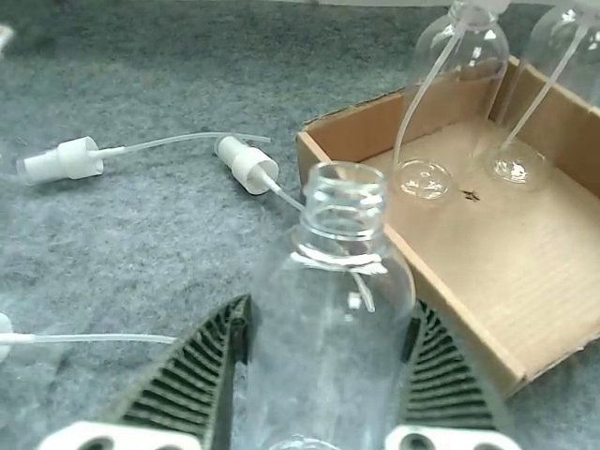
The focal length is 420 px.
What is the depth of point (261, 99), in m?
0.310
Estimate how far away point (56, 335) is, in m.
0.196
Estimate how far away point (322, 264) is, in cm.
10.6
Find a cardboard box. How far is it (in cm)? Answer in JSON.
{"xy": [507, 262], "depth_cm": 22.0}
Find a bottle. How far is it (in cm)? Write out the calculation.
Location: (334, 290)
Opposite edges: (253, 304), (412, 311)
Apparent size = √((412 − 253)² + (311 − 304)²) = 159 px
Actual size ≈ 4.3 cm
Depth = focal length × actual size / apparent size = 420 × 4.3 / 159 = 11.4 cm
